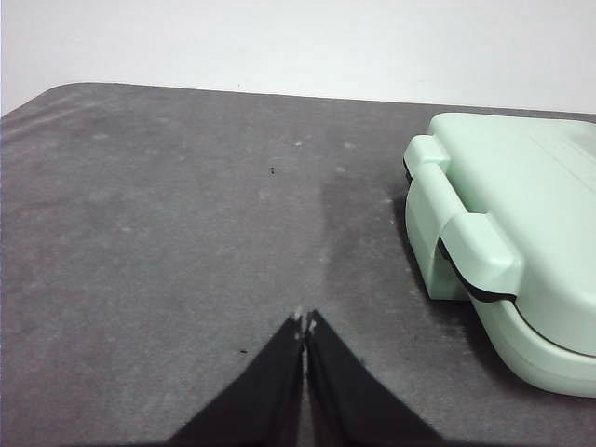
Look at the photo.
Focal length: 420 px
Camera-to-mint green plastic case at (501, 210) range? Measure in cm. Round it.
25
